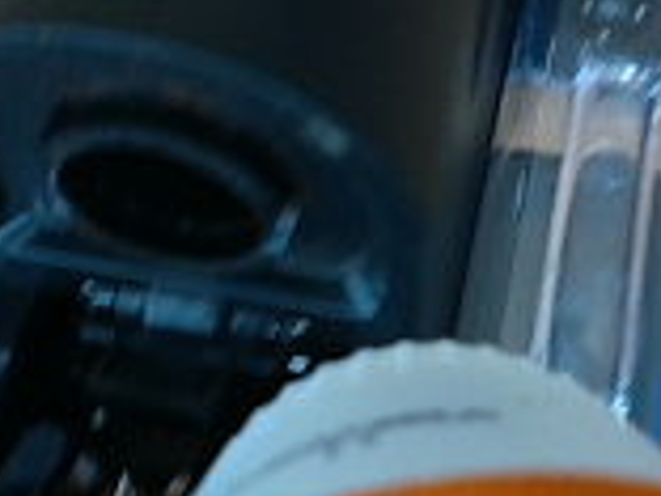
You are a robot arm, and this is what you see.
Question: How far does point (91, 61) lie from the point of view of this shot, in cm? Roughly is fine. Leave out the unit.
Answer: 25

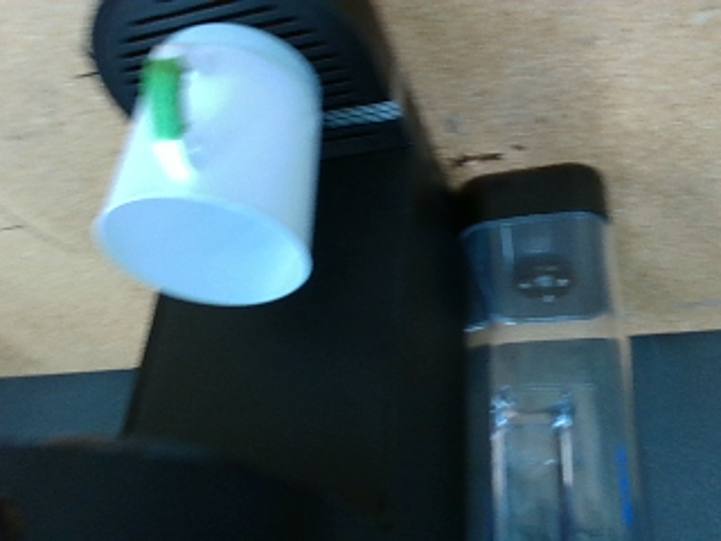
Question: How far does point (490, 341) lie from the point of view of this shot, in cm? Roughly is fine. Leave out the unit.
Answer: 33

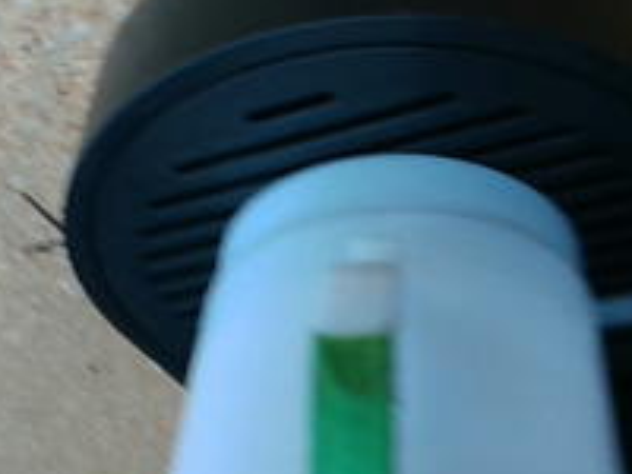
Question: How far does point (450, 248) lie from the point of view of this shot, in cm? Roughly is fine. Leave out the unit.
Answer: 14

